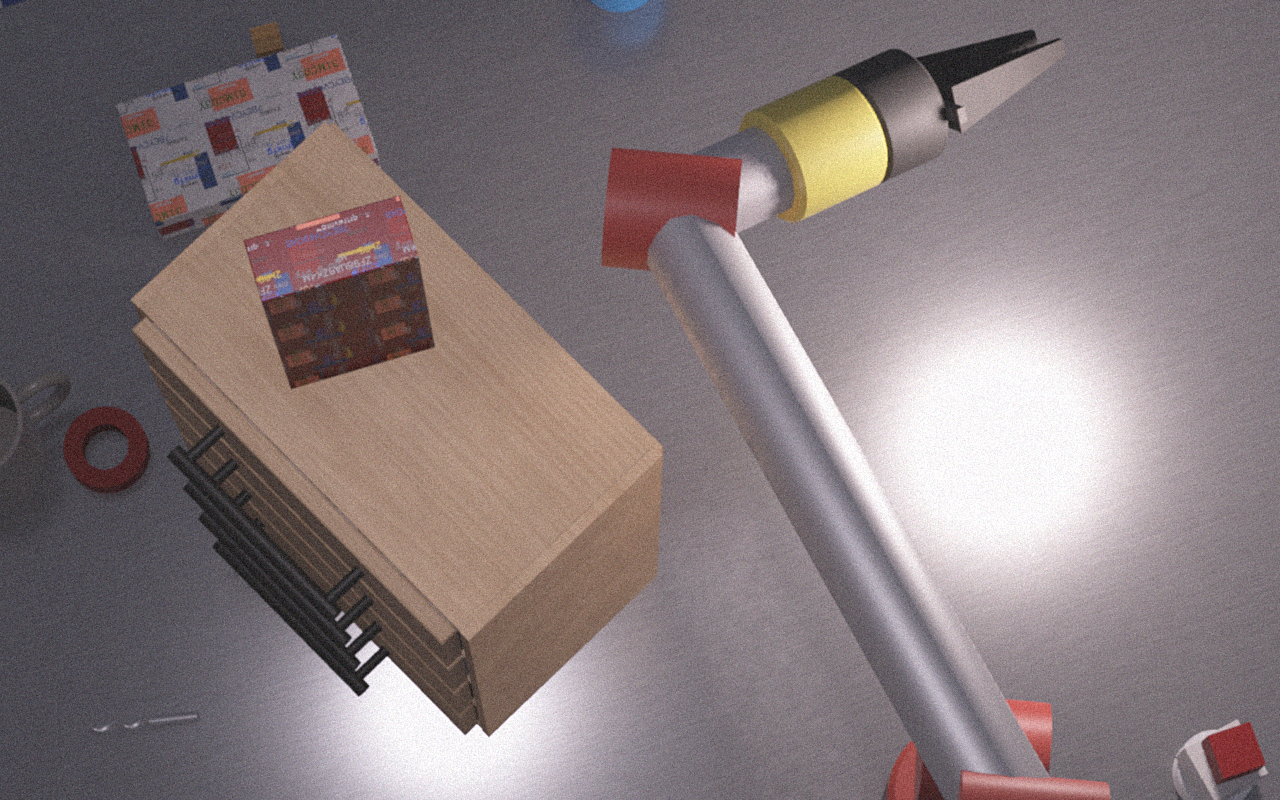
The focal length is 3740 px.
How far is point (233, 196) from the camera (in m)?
2.589
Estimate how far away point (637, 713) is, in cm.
254.2
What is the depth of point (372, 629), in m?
2.416
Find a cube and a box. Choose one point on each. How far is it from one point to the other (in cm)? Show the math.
Cube: at (266, 39), depth ≈ 264.0 cm
Box: at (237, 129), depth ≈ 260.2 cm
Gap across the image ≈ 6.8 cm
Depth gap = 264.0 − 260.2 = 3.8 cm
Total distance = √(gap across the image² + depth gap²) = √(6.8² + 3.8²) = 7.8 cm
